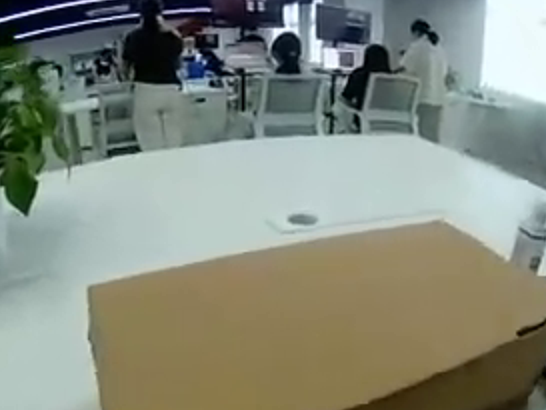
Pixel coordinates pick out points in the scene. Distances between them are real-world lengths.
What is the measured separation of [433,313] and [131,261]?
368 millimetres

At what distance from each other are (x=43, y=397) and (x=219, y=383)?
19.6 centimetres

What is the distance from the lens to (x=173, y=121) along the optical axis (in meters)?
2.80

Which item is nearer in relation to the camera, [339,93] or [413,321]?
[413,321]

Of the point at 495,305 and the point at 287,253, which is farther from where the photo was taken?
the point at 287,253

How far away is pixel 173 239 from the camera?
1.777ft

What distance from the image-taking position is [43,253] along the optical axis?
51.7 cm

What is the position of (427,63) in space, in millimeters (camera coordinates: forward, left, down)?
(3199, -1238, -1234)

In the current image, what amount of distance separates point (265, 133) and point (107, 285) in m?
2.58

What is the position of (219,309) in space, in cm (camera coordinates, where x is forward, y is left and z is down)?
(22.6, 3.0, 5.7)

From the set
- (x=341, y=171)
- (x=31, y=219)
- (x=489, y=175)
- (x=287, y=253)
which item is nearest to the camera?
(x=287, y=253)

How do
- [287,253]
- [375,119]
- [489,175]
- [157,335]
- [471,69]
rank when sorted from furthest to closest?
[471,69] > [375,119] > [489,175] > [287,253] > [157,335]

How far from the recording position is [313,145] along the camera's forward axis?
1078 mm

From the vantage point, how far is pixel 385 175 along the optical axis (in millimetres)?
838

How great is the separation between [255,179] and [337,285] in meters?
0.55

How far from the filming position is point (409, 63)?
3.28 meters

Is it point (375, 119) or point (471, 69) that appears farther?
point (471, 69)

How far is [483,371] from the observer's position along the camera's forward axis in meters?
0.20

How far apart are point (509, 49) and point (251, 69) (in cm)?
329.1

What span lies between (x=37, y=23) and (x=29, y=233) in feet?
20.22

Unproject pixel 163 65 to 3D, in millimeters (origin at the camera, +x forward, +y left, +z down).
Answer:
(2639, 701, -962)

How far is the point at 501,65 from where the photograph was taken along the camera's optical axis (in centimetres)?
440.6

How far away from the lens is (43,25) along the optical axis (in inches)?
204.29
